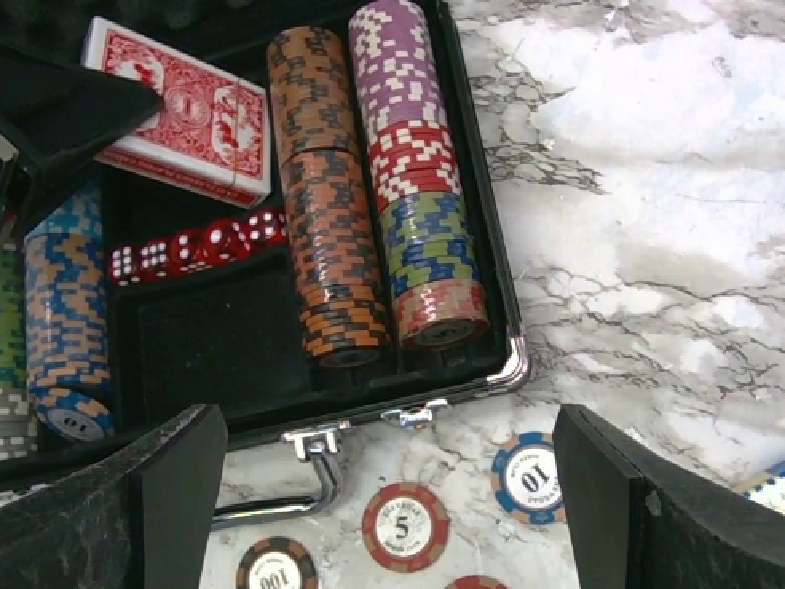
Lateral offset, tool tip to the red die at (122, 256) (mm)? Maybe 144 mm to the left.
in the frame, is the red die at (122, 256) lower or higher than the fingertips The red die at (122, 256) is higher in the frame.
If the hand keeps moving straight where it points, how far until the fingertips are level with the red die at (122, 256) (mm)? 175 mm.
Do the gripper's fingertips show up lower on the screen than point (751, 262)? Yes.
